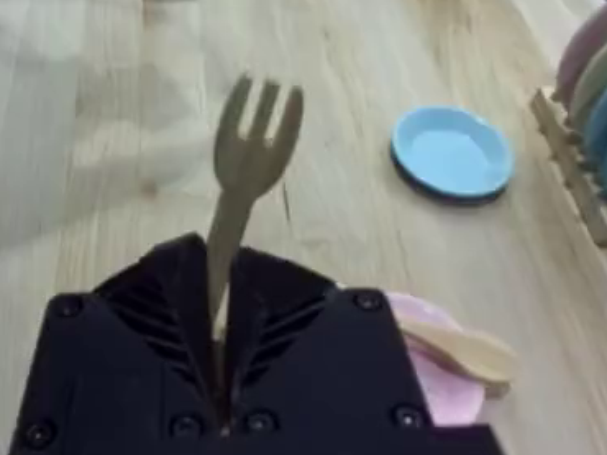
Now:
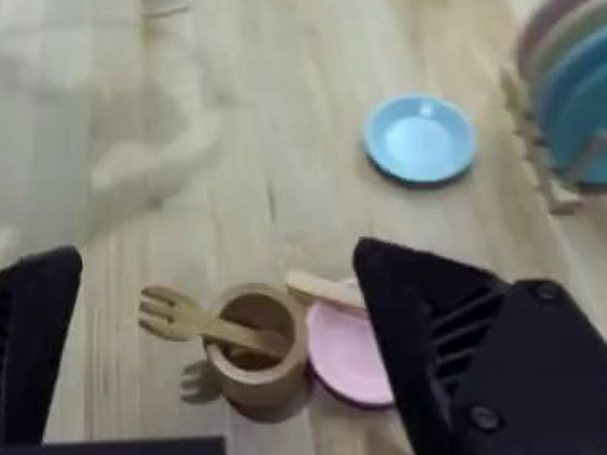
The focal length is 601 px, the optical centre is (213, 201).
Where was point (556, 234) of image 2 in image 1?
[606, 268]
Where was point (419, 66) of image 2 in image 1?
[444, 82]
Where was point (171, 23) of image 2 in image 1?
[174, 10]
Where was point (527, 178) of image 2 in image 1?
[568, 206]
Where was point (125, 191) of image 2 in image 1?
[113, 173]
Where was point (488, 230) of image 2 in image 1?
[528, 255]
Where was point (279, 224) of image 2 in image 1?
[294, 226]
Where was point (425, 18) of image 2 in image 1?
[448, 38]
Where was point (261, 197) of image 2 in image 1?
[273, 196]
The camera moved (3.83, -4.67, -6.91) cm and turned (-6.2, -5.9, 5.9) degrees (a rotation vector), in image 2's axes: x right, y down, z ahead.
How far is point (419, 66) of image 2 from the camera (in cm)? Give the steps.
Same point in image 1: (444, 82)
Lens distortion: small
With the camera's turn undone = (444, 82) rotated by (6.2, 5.9, -5.9) degrees = (508, -23)
Parallax in x = 508 - 419 = 89 px
Pixels from centre = 508 - 213 = 295 px
Depth = (focal length * move right - pixels from centre * move ahead) / parallax = (601 * 3.83 - 295 * (-6.91)) / 89 = (2301.83 - (-2038.45)) / 89 = 4340.28 / 89 = 48.8 cm
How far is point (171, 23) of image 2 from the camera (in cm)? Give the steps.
Same point in image 1: (174, 10)
Lens distortion: small
With the camera's turn undone = (174, 10) rotated by (6.2, 5.9, -5.9) degrees = (212, -62)
Parallax in y = -62 - 23 = -85 px
Pixels from centre = -62 - 201 = -263 px
Depth = (focal length * move down - pixels from centre * move ahead) / parallax = (601 * (-4.67) - (-263) * (-6.91)) / (-85) = (-2806.67 - 1817.33) / (-85) = -4624 / (-85) = 54.4 cm
